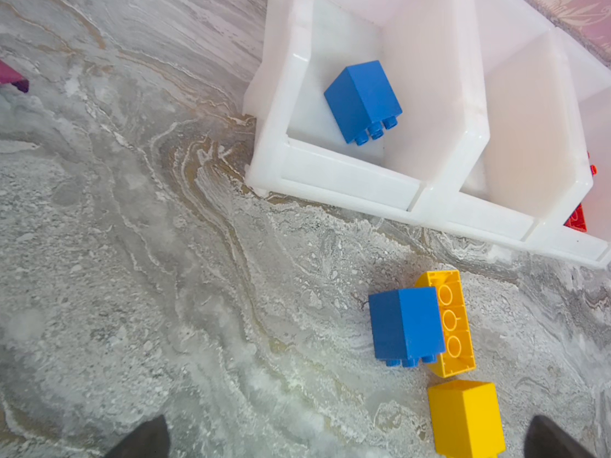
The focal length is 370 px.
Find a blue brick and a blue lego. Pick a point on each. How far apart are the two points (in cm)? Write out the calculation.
Blue brick: at (403, 310), depth ≈ 21.9 cm
Blue lego: at (359, 96), depth ≈ 23.8 cm
Gap in the image plane ≈ 12.8 cm
Depth gap = 23.8 - 21.9 = 1.9 cm
Total distance = √(gap in the image plane² + depth gap²) = √(12.8² + 1.9²) = 12.9 cm
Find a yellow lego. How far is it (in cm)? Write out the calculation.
Pixel: (466, 411)
Edge pixels: (433, 430), (500, 418)
Apparent size = √((500 - 433)² + (430 - 418)²) = 68 px
Actual size ≈ 4.3 cm
Distance from the camera = focal length × actual size / apparent size = 370 × 4.3 / 68 = 23.4 cm
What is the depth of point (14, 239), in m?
0.156
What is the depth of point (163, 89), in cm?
20.6
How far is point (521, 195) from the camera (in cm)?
31.4
